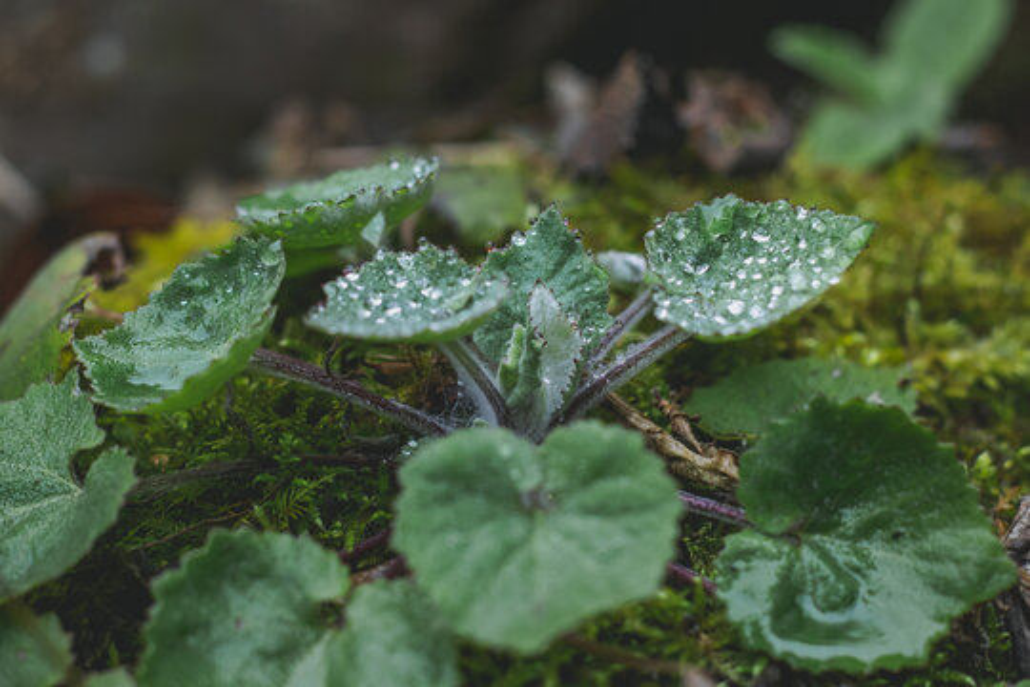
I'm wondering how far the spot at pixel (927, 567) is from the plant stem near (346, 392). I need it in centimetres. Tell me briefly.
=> About 9.2 cm, straight-line.
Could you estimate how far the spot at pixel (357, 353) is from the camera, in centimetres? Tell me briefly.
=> 20.3 cm.
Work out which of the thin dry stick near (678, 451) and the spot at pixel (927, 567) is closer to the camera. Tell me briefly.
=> The spot at pixel (927, 567), I think.
